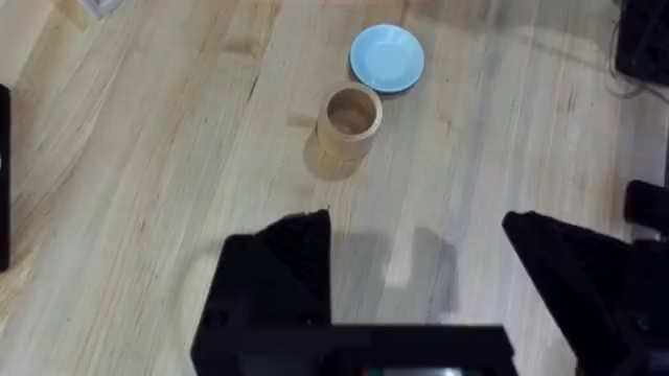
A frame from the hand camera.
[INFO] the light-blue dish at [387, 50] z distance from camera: 16 inches
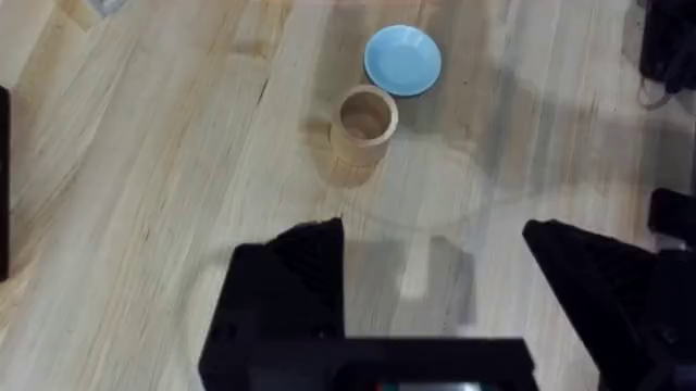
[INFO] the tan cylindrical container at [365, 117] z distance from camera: 15 inches
